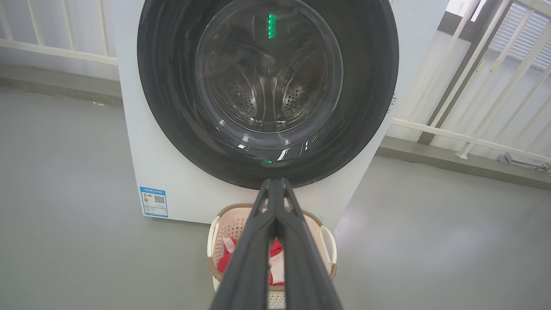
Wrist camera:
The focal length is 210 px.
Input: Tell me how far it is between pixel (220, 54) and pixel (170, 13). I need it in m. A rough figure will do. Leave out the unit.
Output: 0.11
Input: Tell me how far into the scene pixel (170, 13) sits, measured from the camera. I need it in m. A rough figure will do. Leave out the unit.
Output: 0.32
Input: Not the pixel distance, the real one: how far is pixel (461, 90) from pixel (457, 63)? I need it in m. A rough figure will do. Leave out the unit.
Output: 0.18
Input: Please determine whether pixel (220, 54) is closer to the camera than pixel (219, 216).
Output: Yes
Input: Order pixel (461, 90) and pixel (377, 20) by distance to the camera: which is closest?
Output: pixel (377, 20)
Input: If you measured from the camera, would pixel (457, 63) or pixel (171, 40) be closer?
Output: pixel (171, 40)
